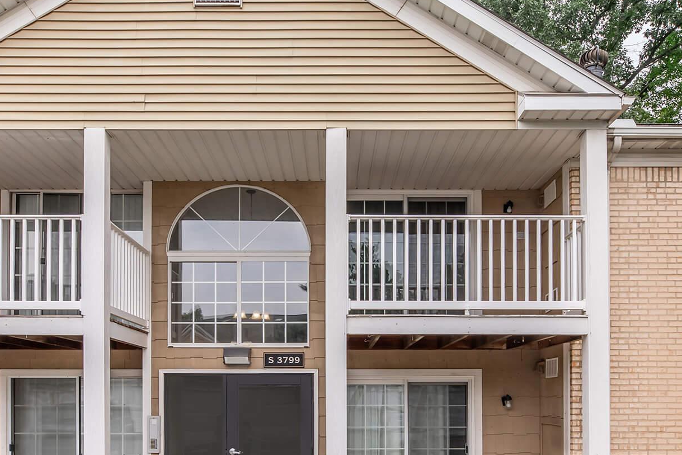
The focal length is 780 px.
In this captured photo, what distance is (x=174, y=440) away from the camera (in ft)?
33.0

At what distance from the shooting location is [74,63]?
8.55m

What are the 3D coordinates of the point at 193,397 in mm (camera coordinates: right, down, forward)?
(-1953, 2250, 10167)

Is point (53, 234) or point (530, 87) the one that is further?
point (53, 234)

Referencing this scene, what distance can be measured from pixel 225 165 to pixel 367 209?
2155 millimetres

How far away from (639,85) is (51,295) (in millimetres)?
16559

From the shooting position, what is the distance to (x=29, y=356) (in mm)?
10433

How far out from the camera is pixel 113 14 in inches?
339

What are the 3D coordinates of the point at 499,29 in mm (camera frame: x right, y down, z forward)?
(1658, -2040, 8353)

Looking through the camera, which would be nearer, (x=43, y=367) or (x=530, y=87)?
(x=530, y=87)

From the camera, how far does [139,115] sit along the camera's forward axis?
8461 mm

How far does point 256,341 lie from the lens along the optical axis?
1039 centimetres

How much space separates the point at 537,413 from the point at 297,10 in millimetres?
5982

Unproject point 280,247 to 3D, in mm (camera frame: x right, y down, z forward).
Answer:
(-822, 289, 10589)

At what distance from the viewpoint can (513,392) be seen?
10.3 m

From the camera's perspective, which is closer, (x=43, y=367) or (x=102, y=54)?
(x=102, y=54)

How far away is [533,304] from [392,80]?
282 cm

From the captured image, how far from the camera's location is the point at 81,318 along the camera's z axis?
27.1ft

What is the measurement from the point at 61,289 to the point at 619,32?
17.0m

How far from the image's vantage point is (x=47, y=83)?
8529 millimetres

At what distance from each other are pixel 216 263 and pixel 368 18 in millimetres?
3890
